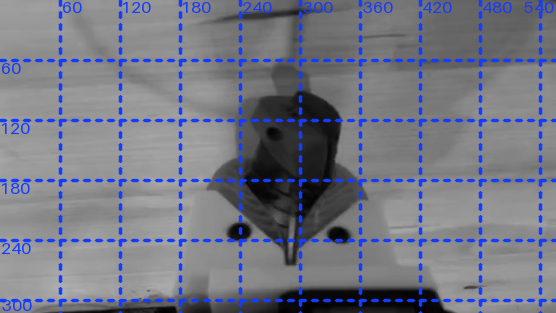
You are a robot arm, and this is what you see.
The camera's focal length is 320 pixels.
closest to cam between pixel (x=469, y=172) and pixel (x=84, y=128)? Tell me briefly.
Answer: Should be pixel (x=84, y=128).
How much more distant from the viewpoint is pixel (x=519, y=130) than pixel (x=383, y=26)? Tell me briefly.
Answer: My estimate is 1.7 in.
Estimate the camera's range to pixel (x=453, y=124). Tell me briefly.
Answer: Pixel (x=453, y=124) sits about 8.3 in away.
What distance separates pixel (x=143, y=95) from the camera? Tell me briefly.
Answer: That's 7.5 in.
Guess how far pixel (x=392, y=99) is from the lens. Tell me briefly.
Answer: Looks like 7.8 in.
